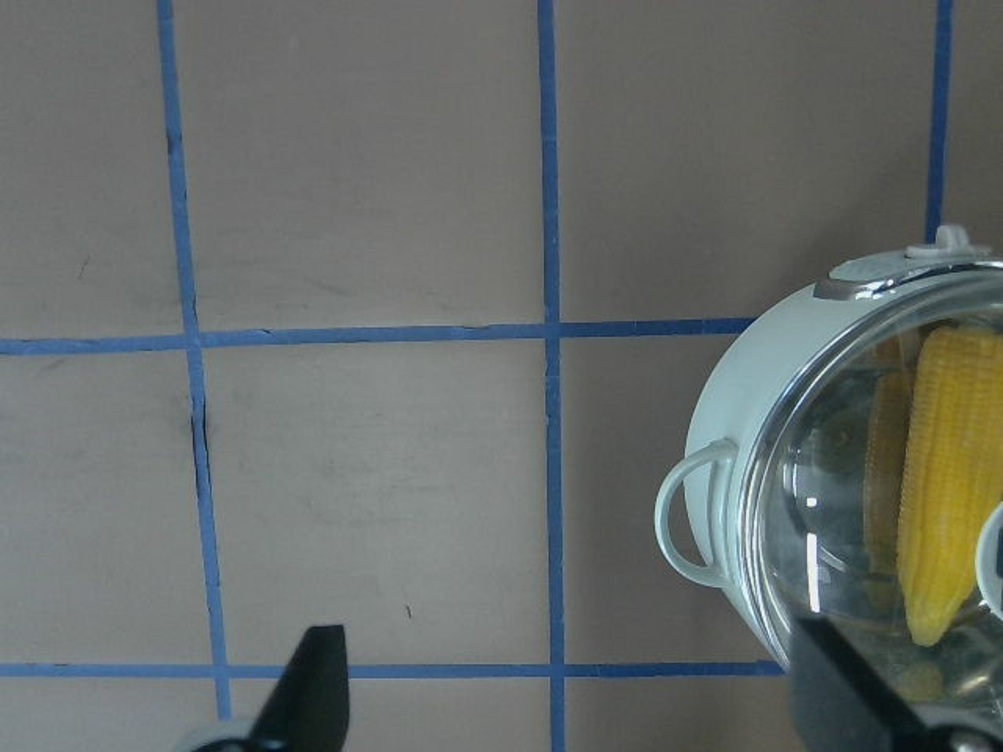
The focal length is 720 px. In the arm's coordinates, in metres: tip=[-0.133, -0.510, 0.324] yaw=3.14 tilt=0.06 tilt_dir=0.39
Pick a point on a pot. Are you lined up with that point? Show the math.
Pot: pixel (720, 408)
Where the gripper would land: (549, 403)
Offset right in the picture ≈ 0.093 m
Offset up in the picture ≈ 0.010 m
Picture right, in the arm's axes = (cos(yaw), sin(yaw)) = (cos(3.14), sin(3.14)) = (-1.000, 0.002)
Picture up, in the arm's axes = (-sin(yaw), cos(yaw)) = (-0.002, -1.000)
Move = offset right × picture right + offset up × picture up = 0.093 × (-1.000, 0.002) + 0.010 × (-0.002, -1.000) = (-0.093, -0.010) m
Goal = tip + move = (-0.133, -0.510) + (-0.093, -0.010) = (-0.226, -0.520) m
Distance to move = √((-0.093)² + (-0.010)²) = 0.094 m
Lined up (within 0.02 m)? 0.094 ≥ 0.02, so no
